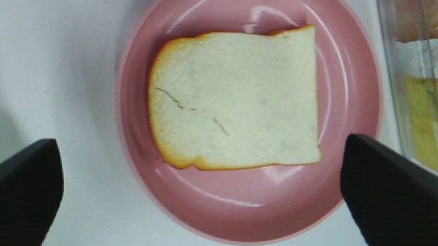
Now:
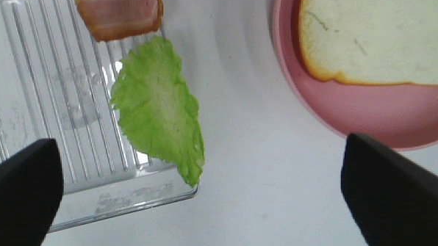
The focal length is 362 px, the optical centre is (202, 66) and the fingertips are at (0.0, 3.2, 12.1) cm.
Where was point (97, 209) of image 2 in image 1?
out of view
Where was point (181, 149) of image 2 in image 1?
out of view
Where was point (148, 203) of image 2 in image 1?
out of view
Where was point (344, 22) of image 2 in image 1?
[201, 98]
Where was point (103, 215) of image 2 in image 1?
out of view
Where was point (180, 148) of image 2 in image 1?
out of view
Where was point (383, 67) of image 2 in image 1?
[247, 148]
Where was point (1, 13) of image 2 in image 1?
out of view
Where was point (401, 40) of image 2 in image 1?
[265, 115]
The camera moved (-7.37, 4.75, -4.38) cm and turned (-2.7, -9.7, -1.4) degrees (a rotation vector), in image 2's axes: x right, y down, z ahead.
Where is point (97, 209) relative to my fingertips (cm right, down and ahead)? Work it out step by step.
Match in image 1: out of view, so can't triangulate
Estimated depth ~ 28.4 cm
Right of the camera ~ -8.1 cm
Down from the camera ~ 11.1 cm
From the fingertips = (right, down, depth) - fingertips = (-8.1, 11.1, 28.4) - (0.0, 3.2, 12.1) = (-8.1, 7.9, 16.3) cm
Is that point where the fingertips would close? no
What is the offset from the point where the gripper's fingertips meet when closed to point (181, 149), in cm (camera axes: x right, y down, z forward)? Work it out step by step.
Match in image 1: out of view, so can't triangulate
Estimated depth ~ 28.5 cm
Right of the camera = (x - centre x) * depth / focal length = (181 - 202) * 28.5 / 362 = -1.7 cm
Down from the camera = (y - centre y) * depth / focal length = (149 - 66) * 28.5 / 362 = 6.5 cm
From the fingertips = (right, down, depth) - fingertips = (-1.7, 6.5, 28.5) - (0.0, 3.2, 12.1) = (-1.7, 3.3, 16.4) cm
Is that point where the fingertips would close? no
